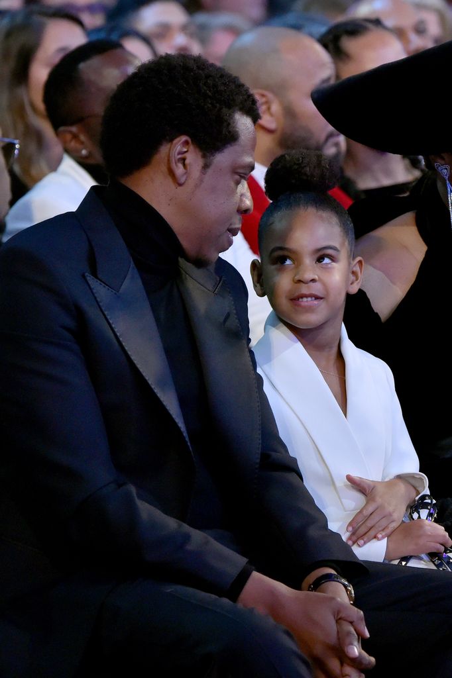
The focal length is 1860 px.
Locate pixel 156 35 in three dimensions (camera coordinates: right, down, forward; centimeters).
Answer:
(-38, -167, 1023)

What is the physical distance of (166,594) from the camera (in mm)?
3049

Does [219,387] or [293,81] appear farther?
[293,81]

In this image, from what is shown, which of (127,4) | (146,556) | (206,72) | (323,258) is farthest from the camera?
(127,4)

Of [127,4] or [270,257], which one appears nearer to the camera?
[270,257]

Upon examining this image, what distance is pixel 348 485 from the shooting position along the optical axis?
4.07 m

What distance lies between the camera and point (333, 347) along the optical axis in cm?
447

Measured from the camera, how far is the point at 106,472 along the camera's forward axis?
3154 millimetres

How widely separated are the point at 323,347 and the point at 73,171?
2.08 meters

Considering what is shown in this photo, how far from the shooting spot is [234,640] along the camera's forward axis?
287 centimetres

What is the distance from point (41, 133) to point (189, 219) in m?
3.92

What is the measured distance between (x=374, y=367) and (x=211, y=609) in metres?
1.61

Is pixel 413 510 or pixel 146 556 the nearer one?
pixel 146 556

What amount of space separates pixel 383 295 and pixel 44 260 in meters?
1.92

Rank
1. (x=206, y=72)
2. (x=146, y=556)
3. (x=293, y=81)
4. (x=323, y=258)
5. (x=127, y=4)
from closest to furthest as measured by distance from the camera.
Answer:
1. (x=146, y=556)
2. (x=206, y=72)
3. (x=323, y=258)
4. (x=293, y=81)
5. (x=127, y=4)

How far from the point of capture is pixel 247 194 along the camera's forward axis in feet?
13.8

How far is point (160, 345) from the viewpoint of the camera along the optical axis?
133 inches

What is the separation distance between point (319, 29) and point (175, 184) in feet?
17.4

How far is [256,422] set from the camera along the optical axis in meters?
3.64

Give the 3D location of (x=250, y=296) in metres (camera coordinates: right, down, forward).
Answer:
(0.07, -0.12, 5.33)

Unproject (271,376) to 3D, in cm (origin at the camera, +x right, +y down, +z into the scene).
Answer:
(10, 9, 423)

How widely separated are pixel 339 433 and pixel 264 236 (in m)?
0.56

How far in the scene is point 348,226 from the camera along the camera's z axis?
4.54 metres
